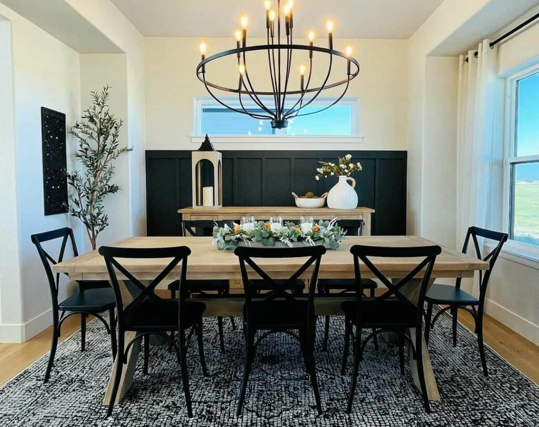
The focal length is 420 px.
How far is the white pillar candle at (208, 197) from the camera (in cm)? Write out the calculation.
Endpoints: (208, 186), (208, 206)
Physical span ≈ 21.6 cm
Apparent span = 206 − 186 = 20 px
Depth = focal length × physical span / apparent span = 420 × 21.6 / 20 = 453.6 cm
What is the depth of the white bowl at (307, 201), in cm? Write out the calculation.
Endpoints: (291, 194), (327, 194)
Physical span ≈ 39.5 cm
Apparent span = 327 − 291 = 36 px
Depth = focal length × physical span / apparent span = 420 × 39.5 / 36 = 460.8 cm
